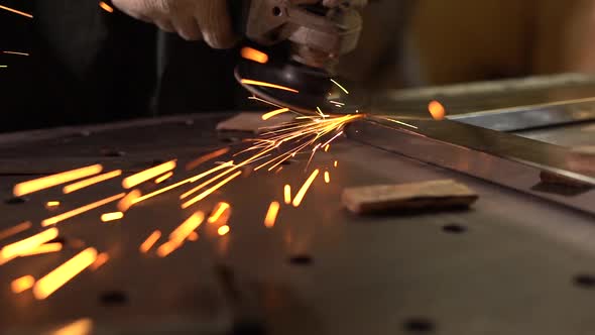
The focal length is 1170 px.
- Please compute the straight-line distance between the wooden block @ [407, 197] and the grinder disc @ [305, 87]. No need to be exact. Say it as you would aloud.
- seven inches
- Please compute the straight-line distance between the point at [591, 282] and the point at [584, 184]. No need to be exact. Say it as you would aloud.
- five inches
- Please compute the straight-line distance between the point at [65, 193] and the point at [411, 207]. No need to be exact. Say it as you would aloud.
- eleven inches
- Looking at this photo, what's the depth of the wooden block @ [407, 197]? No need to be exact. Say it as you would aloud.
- thirty-five inches
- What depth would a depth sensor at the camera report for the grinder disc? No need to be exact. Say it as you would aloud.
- forty inches
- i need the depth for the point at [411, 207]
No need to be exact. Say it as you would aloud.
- thirty-five inches
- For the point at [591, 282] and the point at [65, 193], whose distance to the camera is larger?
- the point at [65, 193]
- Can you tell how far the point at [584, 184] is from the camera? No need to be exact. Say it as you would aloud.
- thirty-five inches
